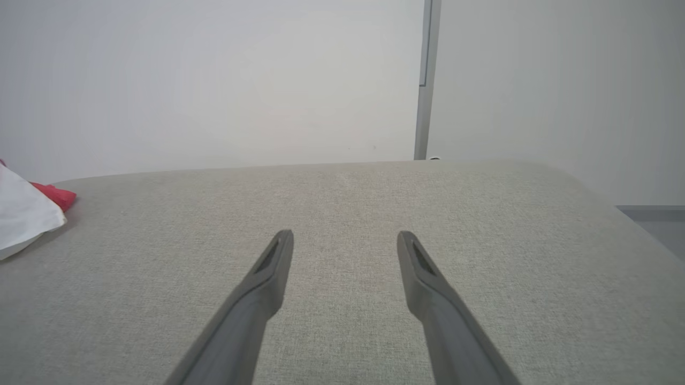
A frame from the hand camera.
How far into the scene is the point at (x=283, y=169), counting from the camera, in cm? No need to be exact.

46cm

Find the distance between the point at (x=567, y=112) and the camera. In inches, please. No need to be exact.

24in

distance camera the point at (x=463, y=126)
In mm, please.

654mm

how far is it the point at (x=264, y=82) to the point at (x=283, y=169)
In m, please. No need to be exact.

0.27m

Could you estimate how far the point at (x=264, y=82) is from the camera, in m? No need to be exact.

0.60m

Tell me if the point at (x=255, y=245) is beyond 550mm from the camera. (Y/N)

N

